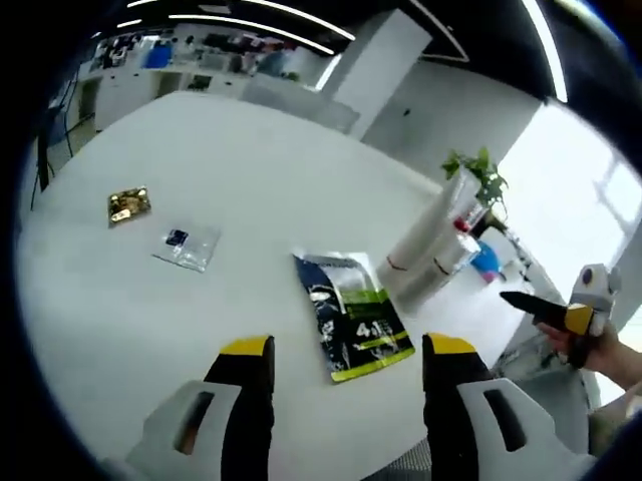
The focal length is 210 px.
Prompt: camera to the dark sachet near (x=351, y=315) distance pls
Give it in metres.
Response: I'd say 0.22 meters.

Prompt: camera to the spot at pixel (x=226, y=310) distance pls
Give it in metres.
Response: I'd say 0.16 meters.

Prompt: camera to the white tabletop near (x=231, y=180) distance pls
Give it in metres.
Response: I'd say 0.29 meters.

